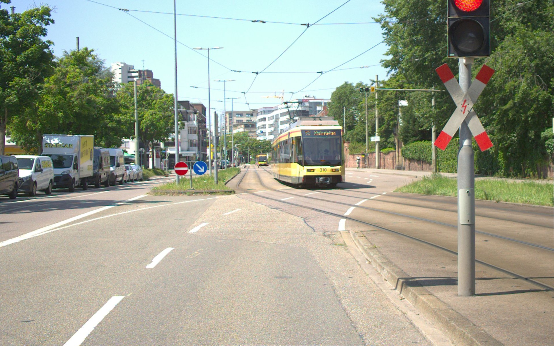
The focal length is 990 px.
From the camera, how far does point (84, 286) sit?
11.6m

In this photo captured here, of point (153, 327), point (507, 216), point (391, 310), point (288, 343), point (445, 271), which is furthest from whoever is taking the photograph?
point (507, 216)

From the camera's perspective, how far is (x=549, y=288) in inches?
400

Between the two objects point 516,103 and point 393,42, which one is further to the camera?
point 393,42

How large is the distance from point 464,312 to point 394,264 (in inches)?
152

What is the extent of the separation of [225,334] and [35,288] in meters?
3.92

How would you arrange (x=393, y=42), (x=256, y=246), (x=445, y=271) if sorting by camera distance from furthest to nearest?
(x=393, y=42) → (x=256, y=246) → (x=445, y=271)

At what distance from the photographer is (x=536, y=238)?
648 inches

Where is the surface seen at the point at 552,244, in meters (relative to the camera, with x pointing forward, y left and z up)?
(15.24, -4.28, -1.16)

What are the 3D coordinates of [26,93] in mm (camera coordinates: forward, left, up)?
(50301, 12632, 3842)

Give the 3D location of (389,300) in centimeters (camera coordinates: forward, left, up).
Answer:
(1030, -119, -136)

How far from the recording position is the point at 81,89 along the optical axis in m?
61.5

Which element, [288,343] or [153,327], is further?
[153,327]

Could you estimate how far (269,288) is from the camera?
11.3 metres

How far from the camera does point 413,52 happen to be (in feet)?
178

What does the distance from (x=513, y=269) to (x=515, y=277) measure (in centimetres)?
71

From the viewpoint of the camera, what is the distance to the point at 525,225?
19.4 meters

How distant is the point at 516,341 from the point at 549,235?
10.2m

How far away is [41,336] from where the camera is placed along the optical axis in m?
8.38

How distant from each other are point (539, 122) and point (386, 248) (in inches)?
1354

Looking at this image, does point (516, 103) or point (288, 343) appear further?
point (516, 103)

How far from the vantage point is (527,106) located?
156 ft

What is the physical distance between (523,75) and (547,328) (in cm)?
4238
